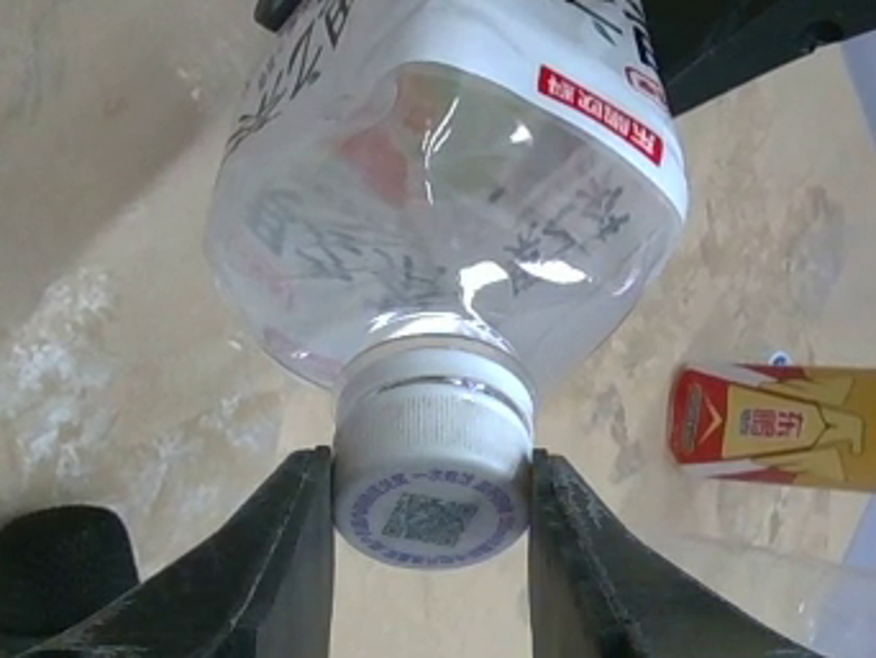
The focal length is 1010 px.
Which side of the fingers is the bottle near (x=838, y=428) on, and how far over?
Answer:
Probably 7.7 inches right.
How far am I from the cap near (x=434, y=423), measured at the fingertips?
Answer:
It measures 0.5 inches.
